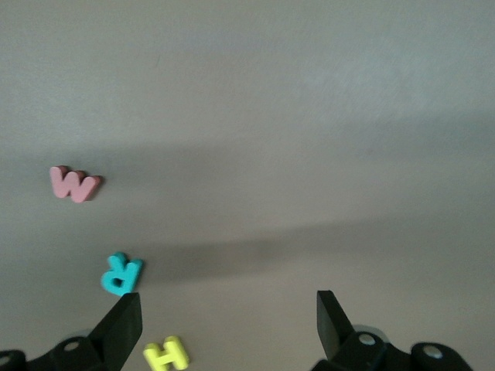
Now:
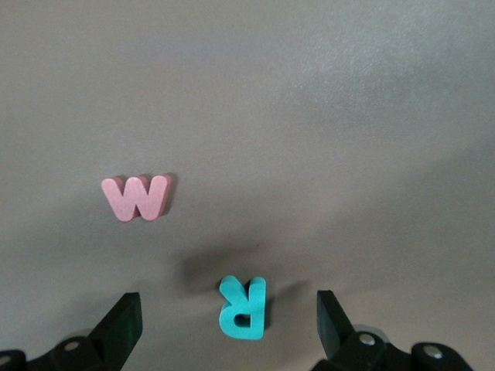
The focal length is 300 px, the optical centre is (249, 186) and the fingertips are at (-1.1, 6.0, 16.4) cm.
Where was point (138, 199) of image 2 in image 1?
[73, 186]
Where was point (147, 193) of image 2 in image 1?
[80, 184]
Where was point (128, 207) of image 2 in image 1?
[64, 189]
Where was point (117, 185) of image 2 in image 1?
[61, 172]
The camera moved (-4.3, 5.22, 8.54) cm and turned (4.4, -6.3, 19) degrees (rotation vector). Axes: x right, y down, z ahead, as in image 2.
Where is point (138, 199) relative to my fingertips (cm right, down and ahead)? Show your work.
Match in image 1: (73, 186)
Lens distortion: small
With the camera's turn undone = (73, 186) rotated by (-4.4, 6.3, -19) degrees = (125, 258)
Parallax in y = 258 - 199 = 59 px
Pixels from centre = 258 - 186 = 72 px
Depth = (focal length * move down - pixels from centre * move ahead) / parallax = (300 * 5.22 - 72 * 8.54) / 59 = (1566 - 614.88) / 59 = 951.12 / 59 = 16.1 cm
Right of the camera = (x - centre x) * depth / focal length = (138 - 249) * 16.1 / 300 = -6.0 cm
Down from the camera = (y - centre y) * depth / focal length = (199 - 186) * 16.1 / 300 = 0.7 cm
Offset = (right, down, depth) - fingertips = (-6.0, 0.7, 16.1) - (-1.1, 6.0, 16.4) = (-4.9, -5.3, -0.3) cm
Between the fingers? no
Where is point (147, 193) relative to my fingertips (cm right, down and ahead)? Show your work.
Match in image 1: (80, 184)
Lens distortion: small
With the camera's turn undone = (80, 184) rotated by (-4.4, 6.3, -19) degrees = (131, 254)
Parallax in y = 254 - 193 = 61 px
Pixels from centre = 254 - 186 = 68 px
Depth = (focal length * move down - pixels from centre * move ahead) / parallax = (300 * 5.22 - 68 * 8.54) / 61 = (1566 - 580.72) / 61 = 985.28 / 61 = 16.2 cm
Right of the camera = (x - centre x) * depth / focal length = (147 - 249) * 16.2 / 300 = -5.5 cm
Down from the camera = (y - centre y) * depth / focal length = (193 - 186) * 16.2 / 300 = 0.4 cm
Offset = (right, down, depth) - fingertips = (-5.5, 0.4, 16.2) - (-1.1, 6.0, 16.4) = (-4.4, -5.6, -0.2) cm
Between the fingers? no
